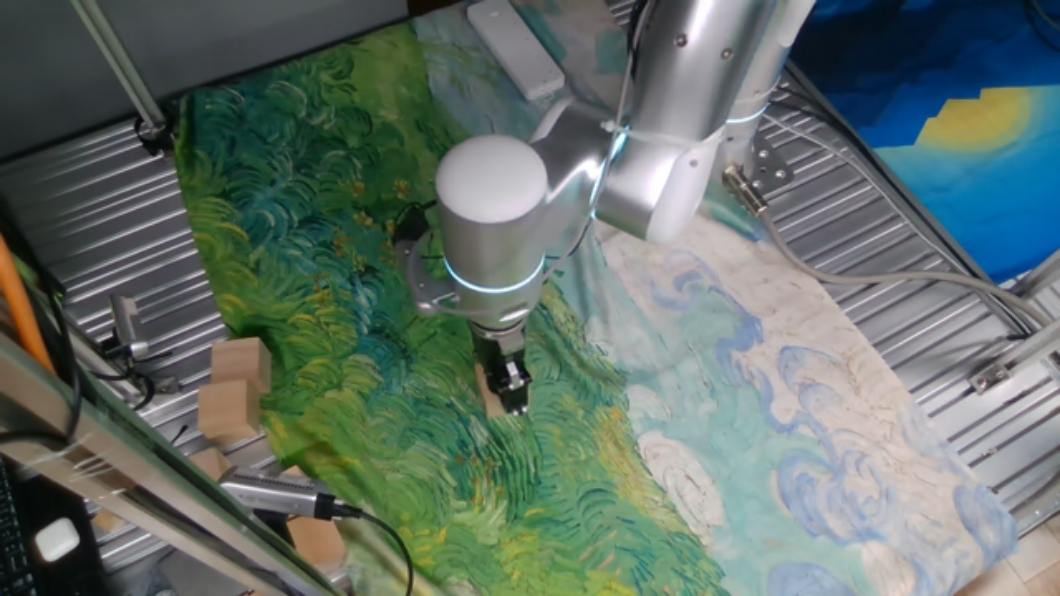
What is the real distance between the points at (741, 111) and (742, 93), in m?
0.037
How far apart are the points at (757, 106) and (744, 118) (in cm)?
2.3
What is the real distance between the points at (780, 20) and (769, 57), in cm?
6.9
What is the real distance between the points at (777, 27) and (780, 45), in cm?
4.2
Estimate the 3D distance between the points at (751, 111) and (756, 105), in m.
0.012
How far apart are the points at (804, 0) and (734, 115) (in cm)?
20.8
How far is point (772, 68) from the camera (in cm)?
100.4
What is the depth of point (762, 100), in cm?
106.3
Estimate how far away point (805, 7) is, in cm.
89.5
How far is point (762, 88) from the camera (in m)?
1.033
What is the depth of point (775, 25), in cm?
92.4
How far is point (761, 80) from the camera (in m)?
1.014
